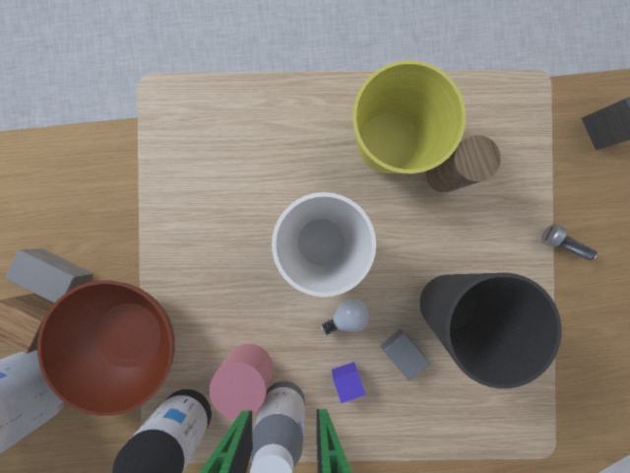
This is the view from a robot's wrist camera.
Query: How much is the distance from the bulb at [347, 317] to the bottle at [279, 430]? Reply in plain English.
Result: About 4.4 inches apart.
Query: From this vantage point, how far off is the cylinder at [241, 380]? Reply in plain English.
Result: I'd say 12.2 inches.
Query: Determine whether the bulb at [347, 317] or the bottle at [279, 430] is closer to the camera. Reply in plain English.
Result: The bottle is closest.
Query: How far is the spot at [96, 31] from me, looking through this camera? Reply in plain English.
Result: That's 41.4 inches.
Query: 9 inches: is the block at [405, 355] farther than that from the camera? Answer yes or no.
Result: Yes.
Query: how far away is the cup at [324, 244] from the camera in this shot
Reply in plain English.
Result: 14.2 inches.
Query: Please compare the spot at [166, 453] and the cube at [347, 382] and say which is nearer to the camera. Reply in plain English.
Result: The nearer one is the spot at [166, 453].
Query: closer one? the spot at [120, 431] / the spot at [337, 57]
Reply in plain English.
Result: The nearer one is the spot at [120, 431].
